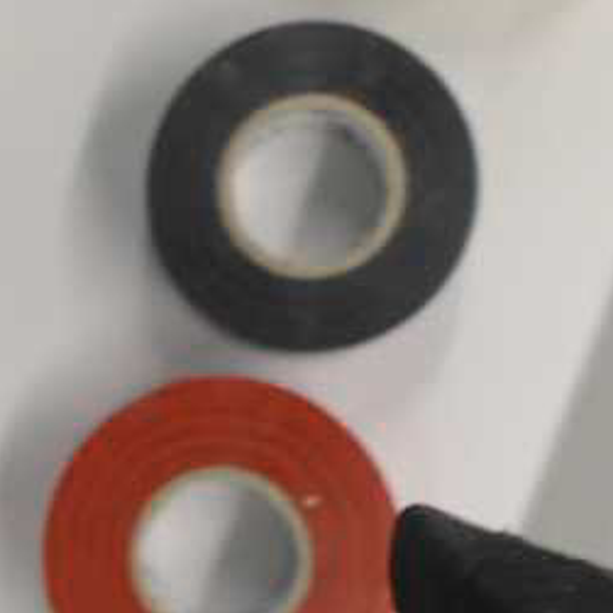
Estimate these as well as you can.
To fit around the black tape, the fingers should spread 2.6 inches.
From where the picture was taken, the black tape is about 12.3 inches away.
